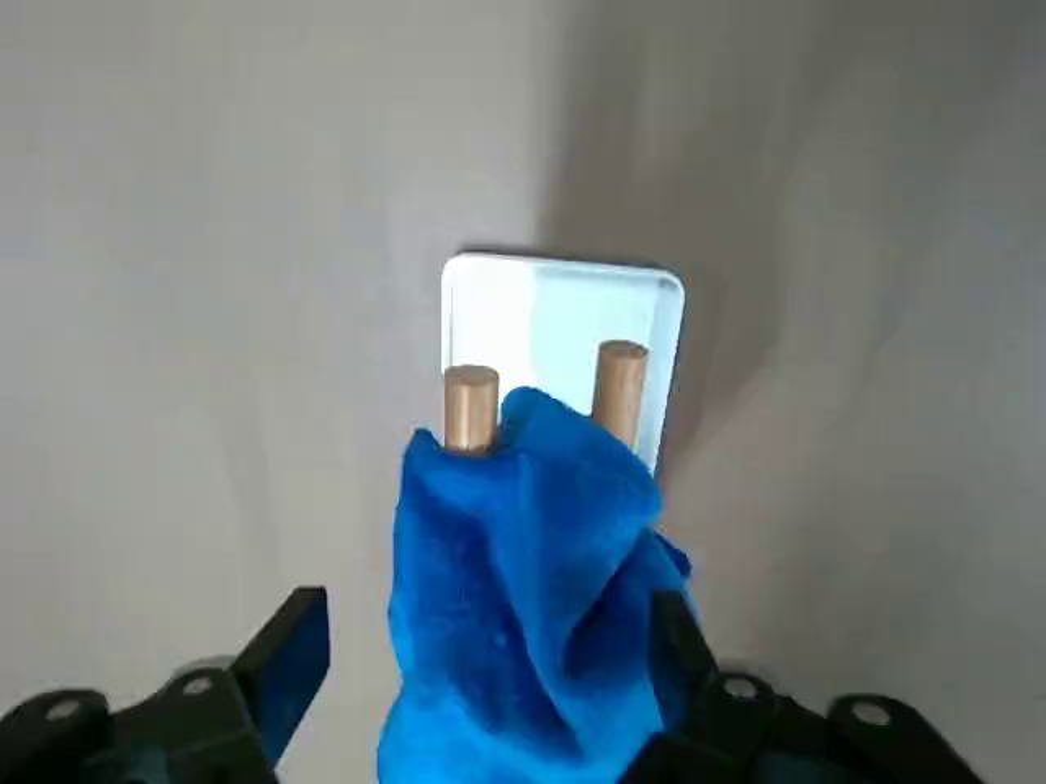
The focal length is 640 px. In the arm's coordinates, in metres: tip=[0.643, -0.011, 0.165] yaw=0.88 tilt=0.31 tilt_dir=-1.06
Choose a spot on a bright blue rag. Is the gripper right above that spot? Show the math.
Bright blue rag: at (531, 562)
Spot straight below the gripper: (492, 606)
Error right in the picture ≈ 0.010 m
Error up in the picture ≈ 0.012 m
Picture right, in the arm's axes = (cos(yaw), sin(yaw)) = (cos(0.88), sin(0.88)) = (0.637, 0.771)
Picture up, in the arm's axes = (-sin(yaw), cos(yaw)) = (-0.771, 0.637)
Move = error right * picture right + error up * picture up = 0.010 * (0.637, 0.771) + 0.012 * (-0.771, 0.637) = (-0.003, 0.015) m
Goal = tip + move = (0.643, -0.011) + (-0.003, 0.015) = (0.640, 0.004) m
Length of the move = sqrt((-0.003)^2 + 0.015^2) = 0.015 m
Lined up (within 0.02 m)? 0.015 < 0.02, so yes
